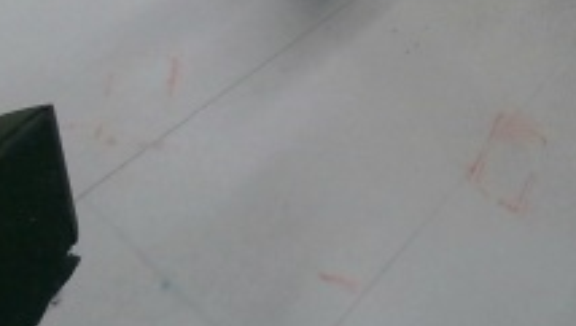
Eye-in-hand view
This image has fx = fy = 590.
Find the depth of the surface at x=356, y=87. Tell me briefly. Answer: The depth is 0.247 metres.
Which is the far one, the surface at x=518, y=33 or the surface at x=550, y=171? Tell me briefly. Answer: the surface at x=518, y=33
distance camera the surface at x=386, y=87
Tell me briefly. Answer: About 0.249 metres from the camera.
